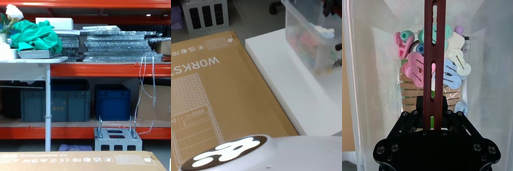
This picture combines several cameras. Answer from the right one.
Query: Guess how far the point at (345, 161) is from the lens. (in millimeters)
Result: About 524 millimetres from the camera.
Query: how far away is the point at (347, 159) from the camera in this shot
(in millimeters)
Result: I'd say 634 millimetres.
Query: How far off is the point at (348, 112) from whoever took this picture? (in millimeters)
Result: Looks like 454 millimetres.
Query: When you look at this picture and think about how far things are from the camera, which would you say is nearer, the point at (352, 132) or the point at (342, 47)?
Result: The point at (342, 47).
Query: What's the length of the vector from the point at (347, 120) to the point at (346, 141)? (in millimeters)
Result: Approximately 82 millimetres.
